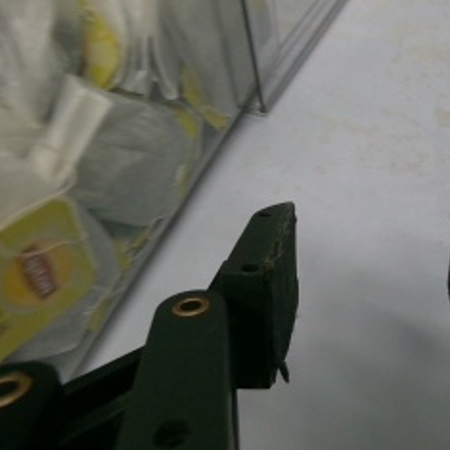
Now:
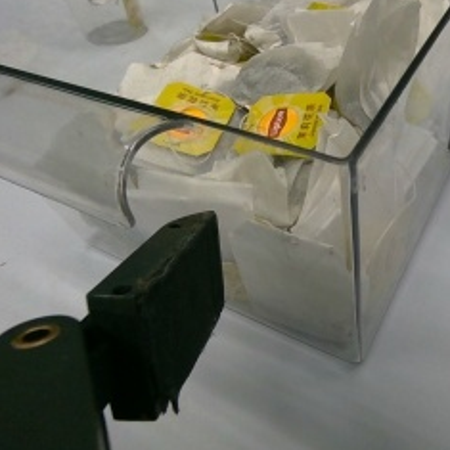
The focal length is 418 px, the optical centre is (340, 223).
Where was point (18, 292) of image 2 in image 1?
out of view
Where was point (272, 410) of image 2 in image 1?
out of view
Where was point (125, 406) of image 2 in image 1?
on the gripper
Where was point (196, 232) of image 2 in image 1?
on the gripper
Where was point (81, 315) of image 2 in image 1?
out of view
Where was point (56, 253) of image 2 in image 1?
out of view
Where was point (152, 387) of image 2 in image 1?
on the gripper
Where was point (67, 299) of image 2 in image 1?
out of view
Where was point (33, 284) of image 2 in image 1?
out of view
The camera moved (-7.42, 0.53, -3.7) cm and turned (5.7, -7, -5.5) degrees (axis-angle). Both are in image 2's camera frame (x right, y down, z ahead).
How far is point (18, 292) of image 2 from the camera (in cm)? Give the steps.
In image 1: out of view, so can't triangulate
Depth by eye ≈ 17.7 cm
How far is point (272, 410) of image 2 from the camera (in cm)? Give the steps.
In image 1: out of view, so can't triangulate
Depth by eye ≈ 14.1 cm
